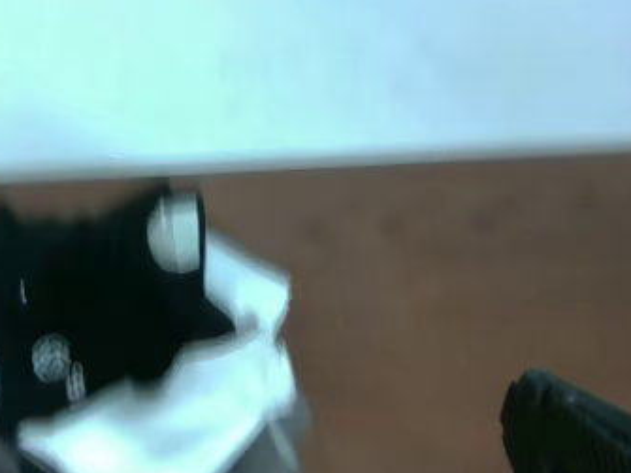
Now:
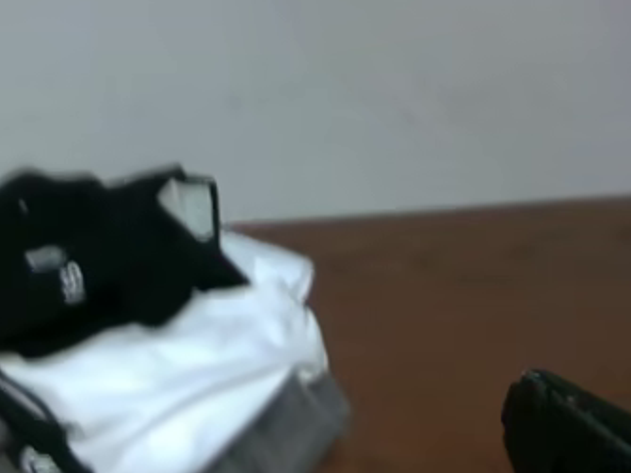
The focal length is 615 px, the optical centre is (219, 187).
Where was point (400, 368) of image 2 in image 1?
[356, 355]
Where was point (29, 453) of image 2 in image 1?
out of view
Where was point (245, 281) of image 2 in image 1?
[227, 327]
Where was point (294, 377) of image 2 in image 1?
[267, 425]
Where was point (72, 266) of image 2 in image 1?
[76, 370]
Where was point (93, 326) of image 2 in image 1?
[92, 397]
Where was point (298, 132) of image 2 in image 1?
[286, 87]
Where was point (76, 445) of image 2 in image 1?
out of view
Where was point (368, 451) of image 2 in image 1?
[321, 444]
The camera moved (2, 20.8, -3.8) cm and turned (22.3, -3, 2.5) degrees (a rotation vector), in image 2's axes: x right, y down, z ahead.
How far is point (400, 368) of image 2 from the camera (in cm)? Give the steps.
Match in image 1: (356, 355)
Lens distortion: small
Corrected for the turn = (356, 355) rotated by (-22.3, 3, -2.5) degrees = (439, 657)
Disparity in y = 657 - 368 = 289 px
Pixels from centre = 657 - 187 = 470 px
Depth = (focal length · move down - pixels from centre · move ahead) / disparity = (615 · 20.8 - 470 · (-3.8)) / 289 = (12792 - (-1786)) / 289 = 14578 / 289 = 50.4 cm
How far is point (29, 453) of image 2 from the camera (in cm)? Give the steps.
Match in image 1: out of view, so can't triangulate
Depth ≈ 35.2 cm
